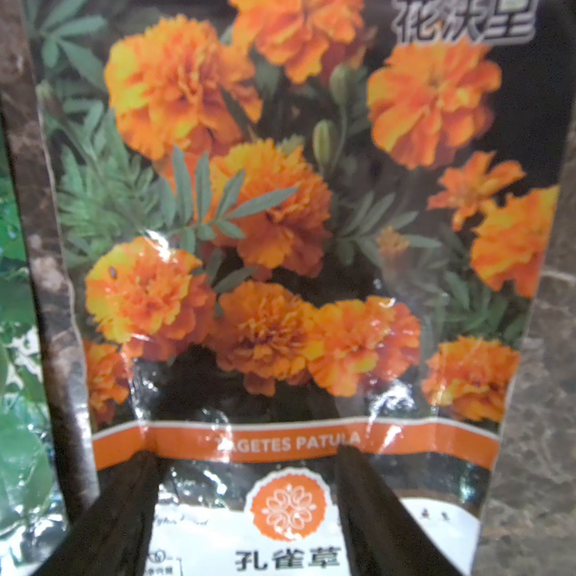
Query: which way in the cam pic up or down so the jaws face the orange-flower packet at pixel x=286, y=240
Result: up
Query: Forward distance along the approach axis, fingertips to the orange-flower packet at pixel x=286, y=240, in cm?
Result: ~1.3 cm
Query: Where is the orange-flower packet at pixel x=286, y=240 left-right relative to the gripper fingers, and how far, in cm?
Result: 0.9 cm to the right
